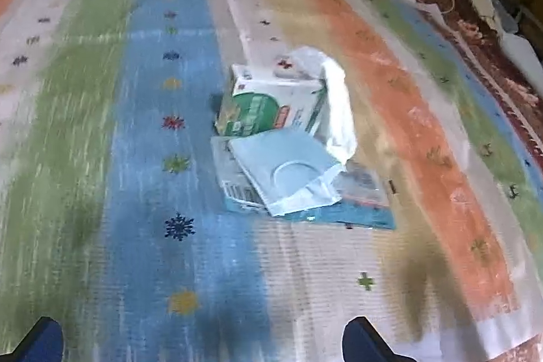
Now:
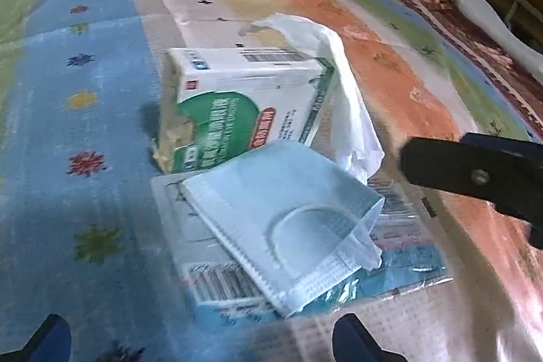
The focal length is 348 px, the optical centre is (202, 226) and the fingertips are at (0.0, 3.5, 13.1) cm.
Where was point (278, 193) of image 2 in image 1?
[281, 154]
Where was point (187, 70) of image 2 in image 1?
[239, 78]
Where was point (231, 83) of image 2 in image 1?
[264, 88]
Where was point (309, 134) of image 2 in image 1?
[314, 125]
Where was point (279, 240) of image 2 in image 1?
[276, 177]
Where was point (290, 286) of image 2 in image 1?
[278, 200]
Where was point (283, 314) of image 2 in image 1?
[272, 214]
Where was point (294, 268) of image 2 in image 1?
[282, 191]
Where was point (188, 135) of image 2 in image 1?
[236, 115]
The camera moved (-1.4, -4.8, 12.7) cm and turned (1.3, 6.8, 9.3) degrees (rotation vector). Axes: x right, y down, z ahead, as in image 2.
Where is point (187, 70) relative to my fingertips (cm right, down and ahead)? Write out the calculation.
Same point in image 1: (239, 78)
Lens distortion: too large to triangulate
Estimated depth ≈ 14.2 cm
Right of the camera ≈ -0.7 cm
Down from the camera ≈ -6.9 cm
Offset = (right, down, depth) - fingertips = (-0.7, -6.9, 14.2) - (0.0, 3.5, 13.1) = (-0.7, -10.4, 1.1) cm
Would closing now pinch that exact spot? no
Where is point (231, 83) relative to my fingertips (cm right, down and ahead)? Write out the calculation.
Same point in image 1: (264, 88)
Lens distortion: too large to triangulate
Estimated depth ≈ 15.4 cm
Right of the camera ≈ 1.4 cm
Down from the camera ≈ -6.8 cm
Offset = (right, down, depth) - fingertips = (1.4, -6.8, 15.4) - (0.0, 3.5, 13.1) = (1.4, -10.3, 2.3) cm
Would closing now pinch that exact spot? no
